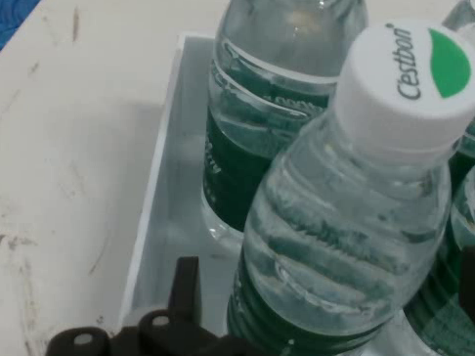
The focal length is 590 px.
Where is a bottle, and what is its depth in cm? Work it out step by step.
Position in the image: (349, 216)
Endpoints: (277, 158), (442, 227)
Size in the image = √((442 − 277)² + (227 − 158)²) = 179 px
Physical size ≈ 4.9 cm
Depth = focal length × physical size / size in the image = 590 × 4.9 / 179 = 16.2 cm
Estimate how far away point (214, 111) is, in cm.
23.7
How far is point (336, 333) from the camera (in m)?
0.188
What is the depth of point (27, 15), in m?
0.439
